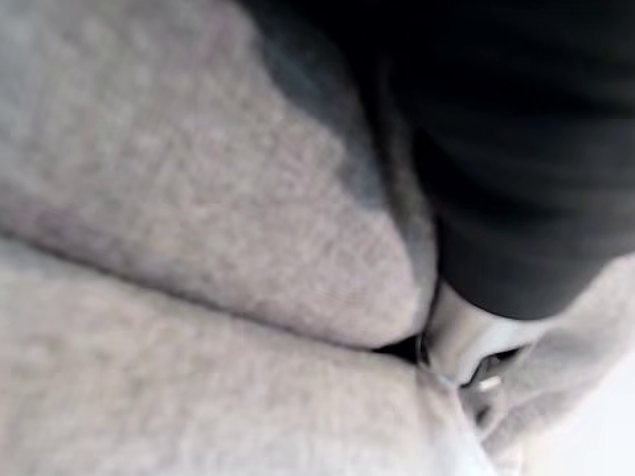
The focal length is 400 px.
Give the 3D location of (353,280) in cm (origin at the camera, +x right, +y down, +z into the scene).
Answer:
(0.7, 0.8, 7.1)

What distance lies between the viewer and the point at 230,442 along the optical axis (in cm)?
6.1

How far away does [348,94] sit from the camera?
2.56 inches

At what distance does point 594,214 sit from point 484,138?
0.02 m

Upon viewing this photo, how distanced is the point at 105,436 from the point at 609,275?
0.09 metres

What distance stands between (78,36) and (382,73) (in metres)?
0.04

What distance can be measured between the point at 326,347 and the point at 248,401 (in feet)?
0.05

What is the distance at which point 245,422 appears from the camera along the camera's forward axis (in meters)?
0.06

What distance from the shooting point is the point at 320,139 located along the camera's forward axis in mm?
66

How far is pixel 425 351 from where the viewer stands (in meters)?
0.09

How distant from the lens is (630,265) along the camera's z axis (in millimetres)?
71

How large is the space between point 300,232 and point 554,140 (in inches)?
1.56

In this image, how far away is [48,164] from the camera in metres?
0.06

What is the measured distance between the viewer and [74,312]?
60mm

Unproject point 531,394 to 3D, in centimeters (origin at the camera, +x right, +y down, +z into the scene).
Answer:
(5.4, 4.0, 9.4)

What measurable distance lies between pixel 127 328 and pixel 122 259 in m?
0.01

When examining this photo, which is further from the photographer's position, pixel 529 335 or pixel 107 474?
pixel 529 335

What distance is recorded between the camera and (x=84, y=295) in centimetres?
6.2

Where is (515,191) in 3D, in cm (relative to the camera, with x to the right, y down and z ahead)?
(2.9, -0.7, 5.8)
